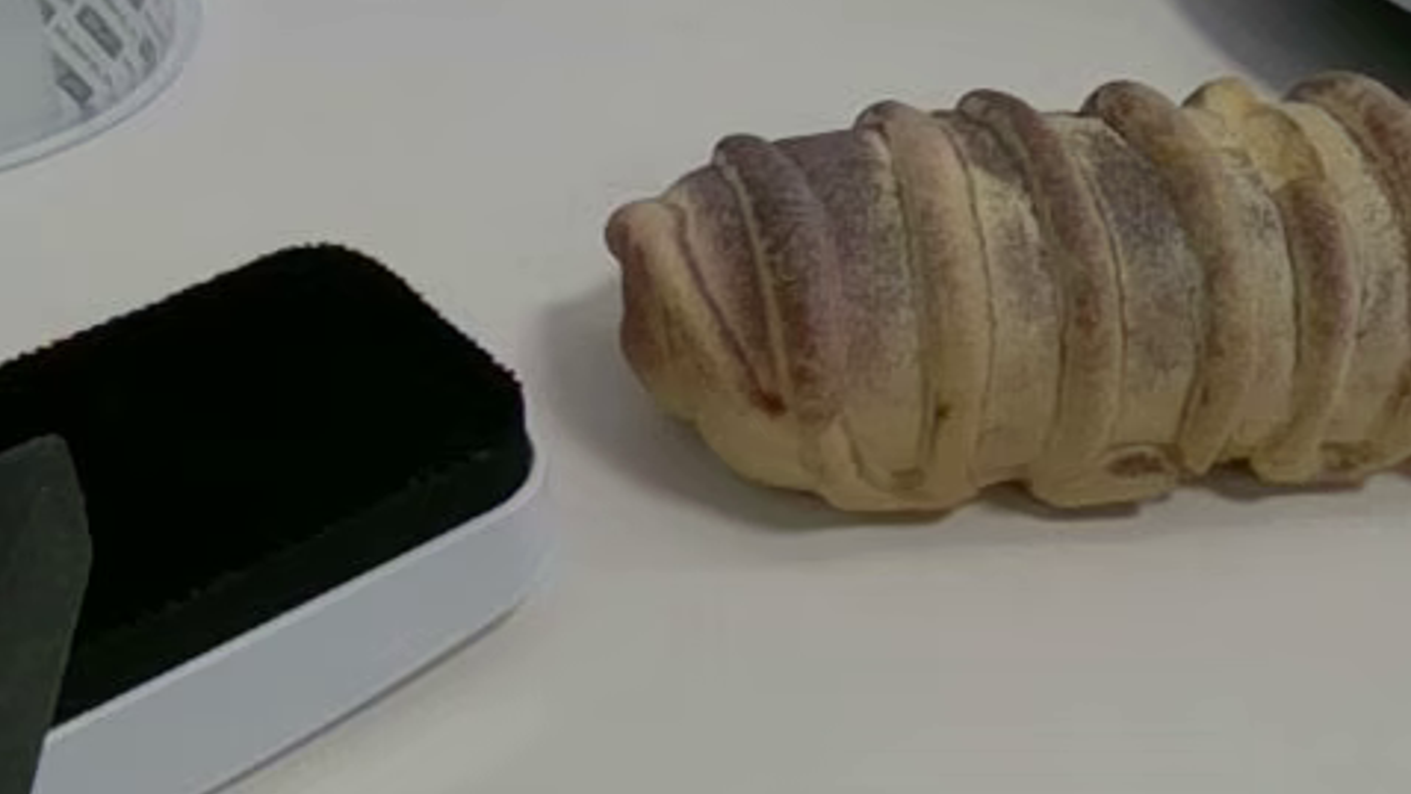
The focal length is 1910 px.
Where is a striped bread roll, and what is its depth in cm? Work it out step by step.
Location: (1093, 302)
Edge pixels: (1118, 84), (1145, 496)
Apparent size = √((1145 - 1118)² + (496 - 84)²) = 413 px
Actual size ≈ 5.9 cm
Distance = focal length × actual size / apparent size = 1910 × 5.9 / 413 = 27.3 cm
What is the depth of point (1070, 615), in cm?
25.8
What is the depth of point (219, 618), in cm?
21.5
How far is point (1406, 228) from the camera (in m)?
0.26
